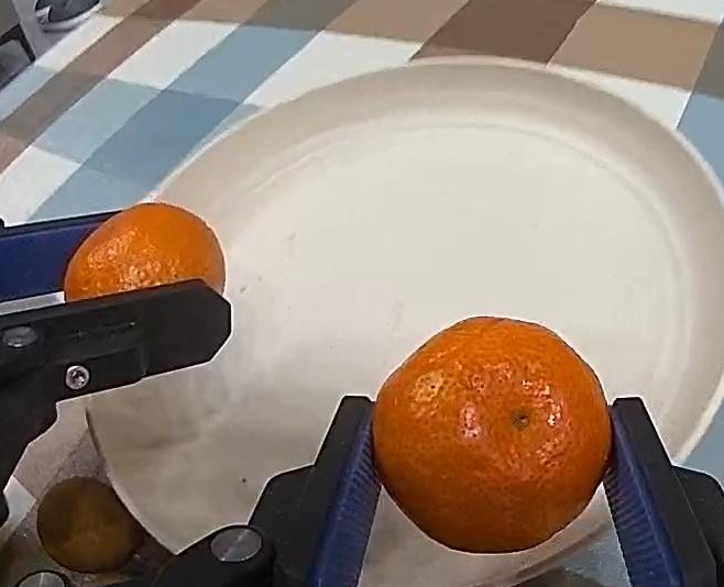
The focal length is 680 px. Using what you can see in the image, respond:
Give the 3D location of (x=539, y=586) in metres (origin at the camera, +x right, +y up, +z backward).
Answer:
(0.043, -0.077, -0.159)

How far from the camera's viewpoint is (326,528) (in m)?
0.087

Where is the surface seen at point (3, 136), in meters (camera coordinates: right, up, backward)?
(-0.255, 0.102, -0.416)

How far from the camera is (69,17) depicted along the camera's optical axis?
2047 mm

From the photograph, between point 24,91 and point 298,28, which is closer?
point 298,28

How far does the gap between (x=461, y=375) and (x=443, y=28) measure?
0.911 feet

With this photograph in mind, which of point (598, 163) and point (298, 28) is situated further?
point (298, 28)

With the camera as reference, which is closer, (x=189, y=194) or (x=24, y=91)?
(x=189, y=194)

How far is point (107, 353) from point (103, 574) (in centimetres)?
7.6

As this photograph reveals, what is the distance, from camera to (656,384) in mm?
176

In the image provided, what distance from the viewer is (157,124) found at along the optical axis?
1.168 ft

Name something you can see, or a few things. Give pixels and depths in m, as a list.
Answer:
- brown fruit (88,523): 0.177 m
- plate (460,76): 0.261 m

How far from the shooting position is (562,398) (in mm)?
109

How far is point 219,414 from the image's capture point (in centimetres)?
21.6

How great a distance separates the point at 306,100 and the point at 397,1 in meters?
0.146

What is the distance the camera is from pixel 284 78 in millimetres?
347

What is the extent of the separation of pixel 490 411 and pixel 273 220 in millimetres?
174

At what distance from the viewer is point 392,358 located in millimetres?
214
